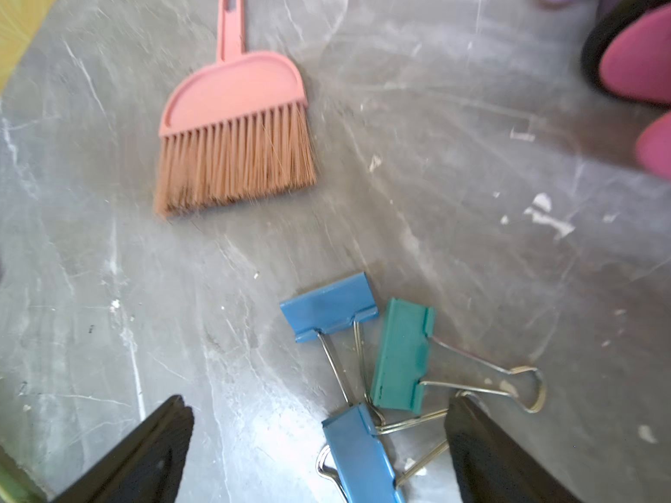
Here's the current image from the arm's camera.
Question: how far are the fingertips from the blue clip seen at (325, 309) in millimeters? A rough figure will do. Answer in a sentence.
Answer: Measured from the fingertips, the blue clip seen at (325, 309) is 75 mm away.

